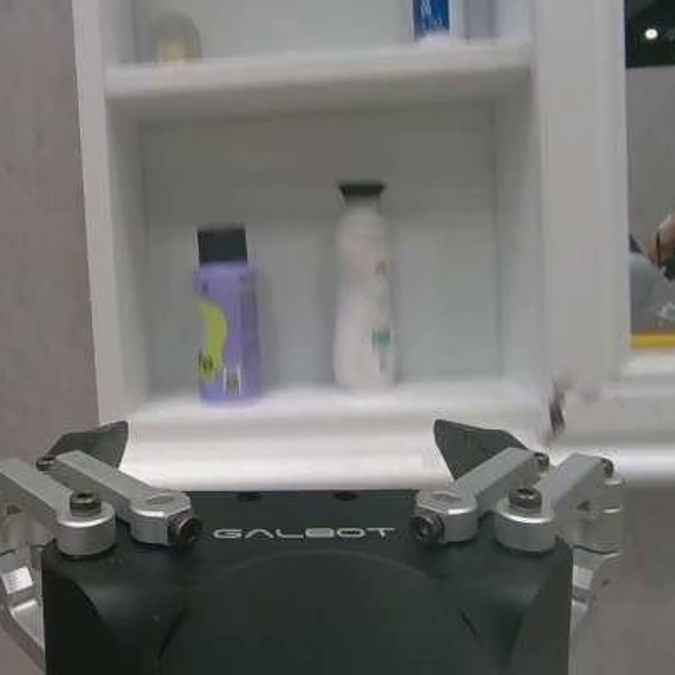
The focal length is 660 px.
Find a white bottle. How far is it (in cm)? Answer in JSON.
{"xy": [361, 288], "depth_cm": 45.1}
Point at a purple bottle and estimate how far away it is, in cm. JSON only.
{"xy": [226, 318], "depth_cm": 44.1}
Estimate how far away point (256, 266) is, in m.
0.503
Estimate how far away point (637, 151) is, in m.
0.393
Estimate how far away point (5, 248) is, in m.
0.518
